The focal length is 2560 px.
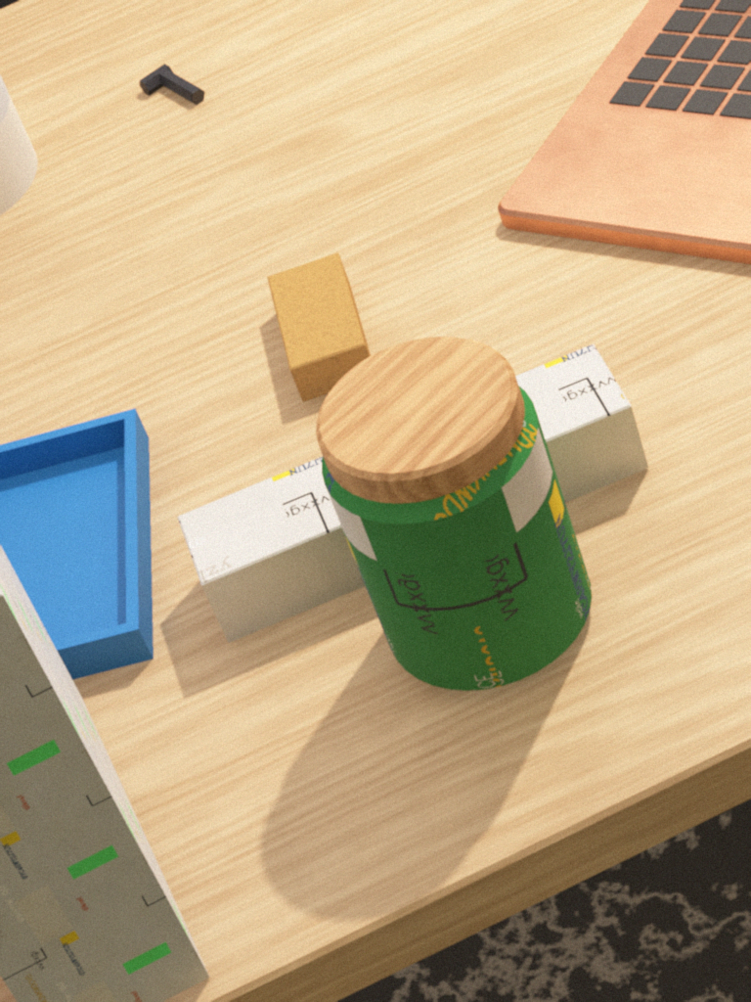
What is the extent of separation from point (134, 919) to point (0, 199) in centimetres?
51.6

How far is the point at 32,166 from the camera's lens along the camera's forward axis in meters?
1.303

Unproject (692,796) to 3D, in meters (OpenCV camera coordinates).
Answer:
(0.114, 0.106, 0.918)

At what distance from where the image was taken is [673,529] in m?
0.998

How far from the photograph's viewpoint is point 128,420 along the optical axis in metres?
1.111

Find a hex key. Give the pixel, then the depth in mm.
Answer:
[171, 83], 1318 mm

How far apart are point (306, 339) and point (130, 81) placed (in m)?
0.291

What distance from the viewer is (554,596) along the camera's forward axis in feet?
3.096

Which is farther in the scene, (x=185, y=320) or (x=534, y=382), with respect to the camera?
(x=185, y=320)

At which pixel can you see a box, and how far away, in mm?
[318,324], 1119 mm

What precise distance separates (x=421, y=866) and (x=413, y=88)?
19.15 inches

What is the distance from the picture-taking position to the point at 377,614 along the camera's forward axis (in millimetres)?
967

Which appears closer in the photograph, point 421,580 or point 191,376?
point 421,580

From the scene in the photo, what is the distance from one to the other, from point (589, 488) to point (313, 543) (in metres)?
0.114

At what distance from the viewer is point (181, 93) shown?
1.312 meters

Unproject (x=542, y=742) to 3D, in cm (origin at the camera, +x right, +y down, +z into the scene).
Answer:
(6.1, 8.8, 93.9)

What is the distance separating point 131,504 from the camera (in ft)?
3.512

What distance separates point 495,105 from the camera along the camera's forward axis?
123.7 centimetres

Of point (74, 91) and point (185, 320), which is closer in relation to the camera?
point (185, 320)
